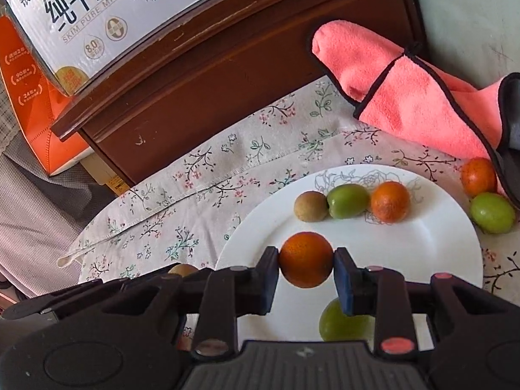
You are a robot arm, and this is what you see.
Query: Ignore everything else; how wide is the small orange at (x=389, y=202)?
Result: 3.0 cm
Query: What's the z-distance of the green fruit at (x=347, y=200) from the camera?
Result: 24.4 cm
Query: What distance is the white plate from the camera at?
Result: 21.1 cm
